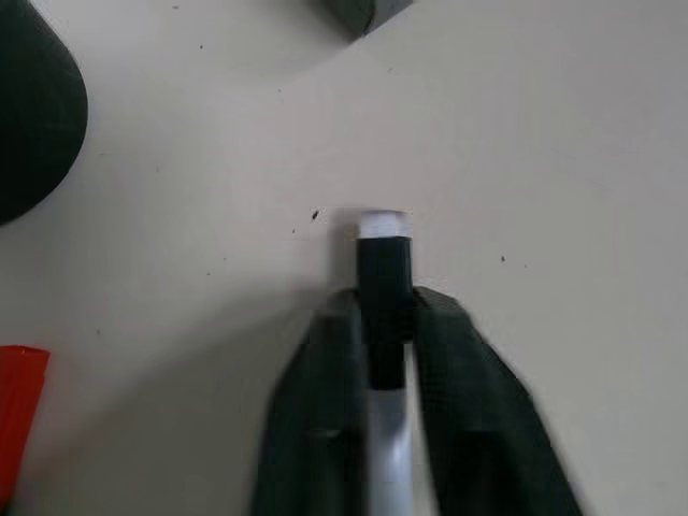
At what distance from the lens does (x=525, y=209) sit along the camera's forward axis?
10.7cm

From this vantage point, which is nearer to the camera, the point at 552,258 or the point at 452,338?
the point at 452,338

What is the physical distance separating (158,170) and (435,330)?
0.252ft

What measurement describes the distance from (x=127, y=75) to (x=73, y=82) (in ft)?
0.04

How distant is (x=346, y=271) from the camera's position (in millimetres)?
101

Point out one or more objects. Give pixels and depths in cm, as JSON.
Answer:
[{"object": "red cap", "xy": [16, 413], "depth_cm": 8.9}, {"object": "marker", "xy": [385, 282], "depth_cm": 9.6}]

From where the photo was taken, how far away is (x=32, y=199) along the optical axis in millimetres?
98

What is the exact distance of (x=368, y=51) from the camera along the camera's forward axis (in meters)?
0.11

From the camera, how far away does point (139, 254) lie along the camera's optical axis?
0.10 m

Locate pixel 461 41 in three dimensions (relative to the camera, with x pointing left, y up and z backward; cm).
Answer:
(-3.1, 6.0, -11.4)

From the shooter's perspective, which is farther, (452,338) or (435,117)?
(435,117)

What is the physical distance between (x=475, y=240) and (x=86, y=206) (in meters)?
0.10

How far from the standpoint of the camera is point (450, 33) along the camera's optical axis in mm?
114

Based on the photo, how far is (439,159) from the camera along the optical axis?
0.353 feet

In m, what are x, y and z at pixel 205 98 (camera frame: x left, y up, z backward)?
(0.036, 0.042, -0.107)

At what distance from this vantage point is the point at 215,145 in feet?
0.35

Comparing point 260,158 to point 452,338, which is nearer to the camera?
point 452,338
